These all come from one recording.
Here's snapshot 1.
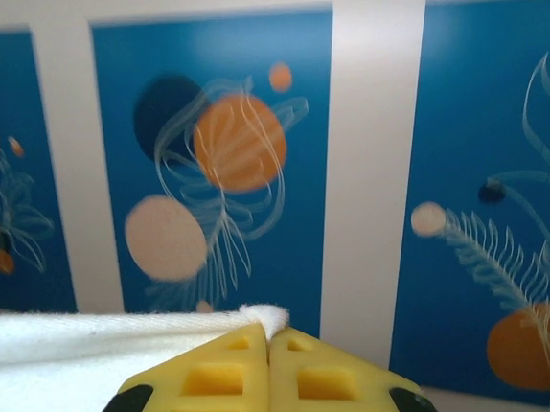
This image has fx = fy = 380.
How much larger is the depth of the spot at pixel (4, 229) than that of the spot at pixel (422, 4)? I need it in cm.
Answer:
29.9 centimeters
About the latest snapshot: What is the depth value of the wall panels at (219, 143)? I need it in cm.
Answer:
63.3 centimeters
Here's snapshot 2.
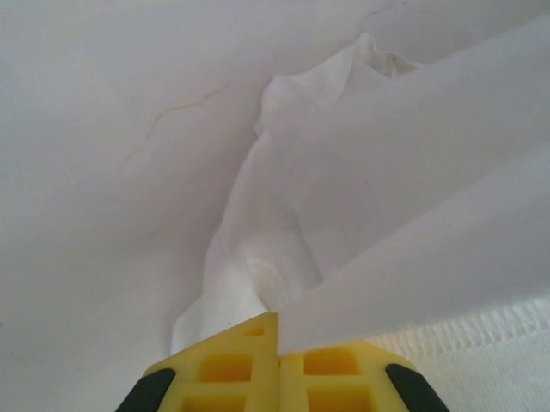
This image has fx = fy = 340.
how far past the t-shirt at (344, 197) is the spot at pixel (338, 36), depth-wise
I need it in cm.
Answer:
8.6 centimeters
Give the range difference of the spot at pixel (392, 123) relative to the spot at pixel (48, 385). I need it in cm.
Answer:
7.3 centimeters
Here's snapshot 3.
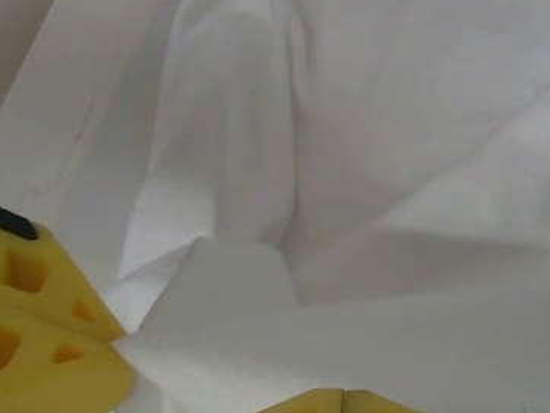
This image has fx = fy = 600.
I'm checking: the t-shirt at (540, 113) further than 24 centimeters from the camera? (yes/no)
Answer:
no
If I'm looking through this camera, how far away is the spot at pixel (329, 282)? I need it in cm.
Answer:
22.1 centimeters
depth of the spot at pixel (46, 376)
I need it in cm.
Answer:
11.8 centimeters
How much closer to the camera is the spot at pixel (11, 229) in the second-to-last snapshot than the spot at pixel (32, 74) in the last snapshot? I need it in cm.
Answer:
30.9 centimeters
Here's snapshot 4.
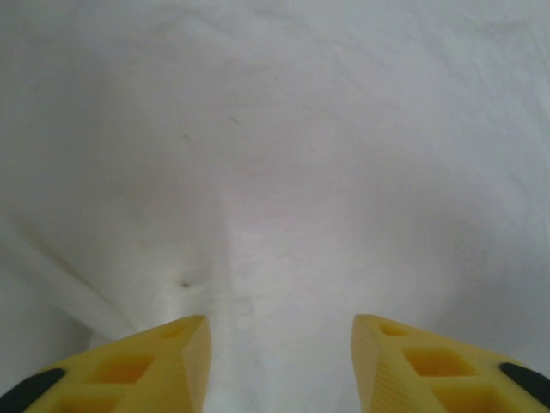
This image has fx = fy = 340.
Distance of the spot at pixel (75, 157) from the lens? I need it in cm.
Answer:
13.4 centimeters
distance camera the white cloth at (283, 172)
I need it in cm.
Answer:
19.2 centimeters
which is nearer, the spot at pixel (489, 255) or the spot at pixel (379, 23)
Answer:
the spot at pixel (379, 23)
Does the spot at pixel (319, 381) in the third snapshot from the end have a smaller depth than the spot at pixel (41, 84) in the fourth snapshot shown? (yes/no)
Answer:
yes
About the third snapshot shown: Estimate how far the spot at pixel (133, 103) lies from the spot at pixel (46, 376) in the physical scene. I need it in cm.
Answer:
30.0 centimeters
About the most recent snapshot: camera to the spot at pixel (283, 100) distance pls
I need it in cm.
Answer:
19.3 centimeters
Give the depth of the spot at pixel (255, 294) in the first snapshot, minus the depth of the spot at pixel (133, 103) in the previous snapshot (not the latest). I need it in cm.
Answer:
29.5 centimeters
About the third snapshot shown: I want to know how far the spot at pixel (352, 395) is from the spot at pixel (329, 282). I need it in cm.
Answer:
13.4 centimeters
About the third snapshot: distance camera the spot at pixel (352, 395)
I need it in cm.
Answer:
8.7 centimeters
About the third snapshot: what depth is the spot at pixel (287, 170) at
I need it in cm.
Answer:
25.5 centimeters
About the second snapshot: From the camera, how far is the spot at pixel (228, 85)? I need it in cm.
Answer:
32.2 centimeters
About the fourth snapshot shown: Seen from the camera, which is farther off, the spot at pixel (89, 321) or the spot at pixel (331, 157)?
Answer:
the spot at pixel (331, 157)
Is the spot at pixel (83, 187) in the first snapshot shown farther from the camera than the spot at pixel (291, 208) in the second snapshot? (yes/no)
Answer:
yes
